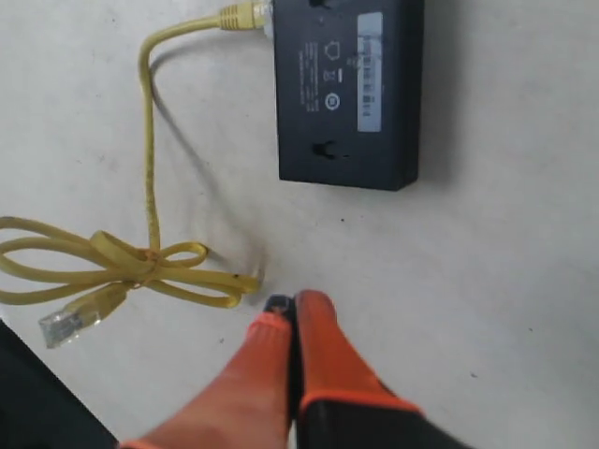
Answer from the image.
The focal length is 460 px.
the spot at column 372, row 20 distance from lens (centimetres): 15.3
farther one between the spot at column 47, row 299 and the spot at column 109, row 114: spot at column 109, row 114
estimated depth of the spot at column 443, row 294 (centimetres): 18.8
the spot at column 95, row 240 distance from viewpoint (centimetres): 19.2
